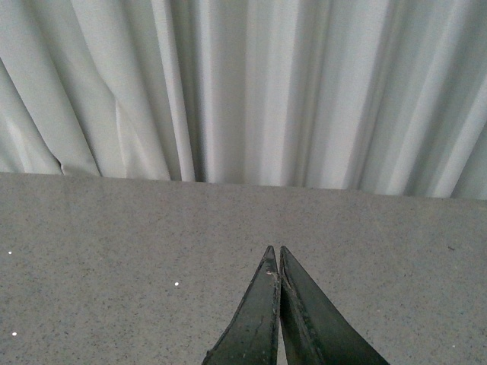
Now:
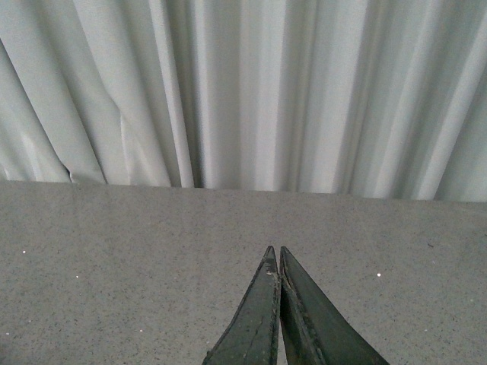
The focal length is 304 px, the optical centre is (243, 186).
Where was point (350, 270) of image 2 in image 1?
[367, 276]
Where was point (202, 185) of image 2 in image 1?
[203, 179]
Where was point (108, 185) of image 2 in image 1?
[102, 178]
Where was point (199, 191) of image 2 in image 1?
[201, 185]
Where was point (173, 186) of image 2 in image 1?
[172, 180]
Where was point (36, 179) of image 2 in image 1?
[25, 170]
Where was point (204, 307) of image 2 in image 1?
[209, 318]
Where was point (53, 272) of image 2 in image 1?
[42, 276]
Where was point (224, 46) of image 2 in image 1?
[230, 27]
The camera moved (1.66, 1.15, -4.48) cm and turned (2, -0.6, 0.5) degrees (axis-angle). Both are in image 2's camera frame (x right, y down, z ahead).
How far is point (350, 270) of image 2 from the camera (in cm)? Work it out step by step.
Same point in image 1: (367, 276)
Lens distortion: small
Without the rotation = (367, 276) rotated by (-2, 0.6, -0.5) degrees = (373, 287)
Parallax in x = 373 − 350 = 23 px
Pixels from centre = 373 − 243 = 130 px
Depth = (focal length × move right − pixels from centre × move ahead) ÷ parallax = (304 × 1.66 − 130 × (-4.48)) ÷ 23 = (504.64 − (-582.4)) ÷ 23 = 1087.04 ÷ 23 = 47.3 cm
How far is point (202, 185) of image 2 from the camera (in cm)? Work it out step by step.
Same point in image 1: (203, 179)
Lens distortion: small
Without the rotation = (203, 179) rotated by (-2, 0.6, -0.5) degrees = (206, 190)
Parallax in y = 190 − 185 = 5 px, too small to triangulate
Depth by eye ≈ 72.7 cm
